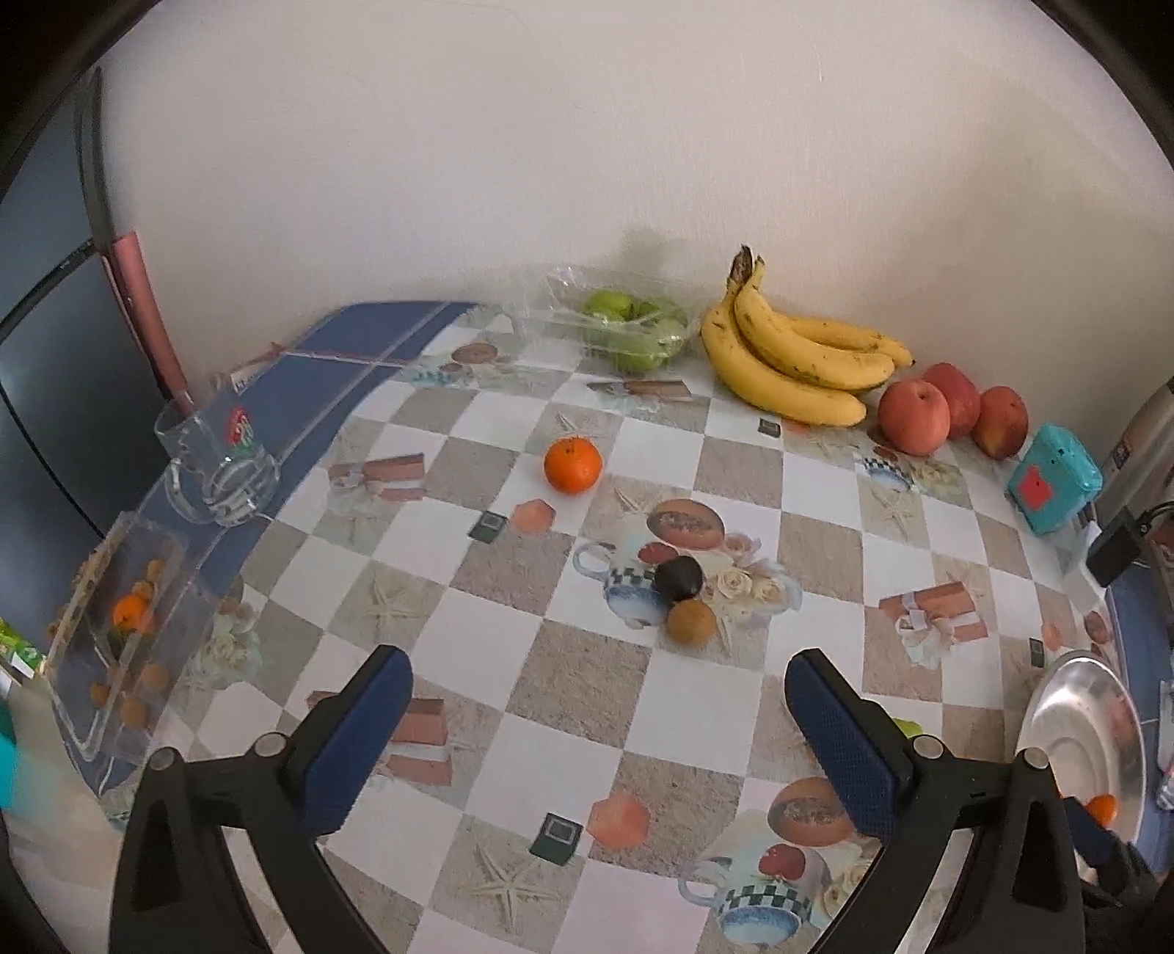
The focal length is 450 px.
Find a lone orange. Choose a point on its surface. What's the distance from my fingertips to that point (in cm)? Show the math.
Where the fingertips would meet: at (593, 633), depth ≈ 13.1 cm
Lone orange: at (573, 464), depth ≈ 29.8 cm
Ahead = object depth − fingertip depth = 29.8 − 13.1 = 16.7 cm
Right of the fingertips ≈ -1.4 cm
Down from the fingertips ≈ -6.9 cm
Distance = √(ahead² + right² + down²) = √(16.7² + (-1.4)² + (-6.9)²) = 18.1 cm
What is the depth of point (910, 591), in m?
0.258
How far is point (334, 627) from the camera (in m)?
0.252
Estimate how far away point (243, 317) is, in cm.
65.9
